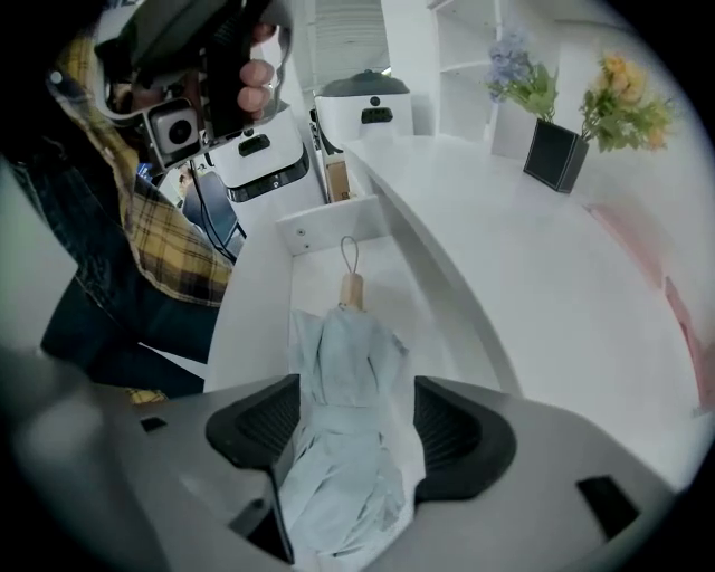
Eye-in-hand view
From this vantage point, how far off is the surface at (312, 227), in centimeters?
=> About 28.0 cm.
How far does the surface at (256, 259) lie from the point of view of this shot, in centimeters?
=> About 20.2 cm.
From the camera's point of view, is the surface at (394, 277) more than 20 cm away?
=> Yes.
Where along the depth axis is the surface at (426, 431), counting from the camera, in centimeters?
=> About 6.6 cm.
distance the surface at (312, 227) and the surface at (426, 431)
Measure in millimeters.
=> About 304 mm.
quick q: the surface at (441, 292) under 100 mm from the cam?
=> No.
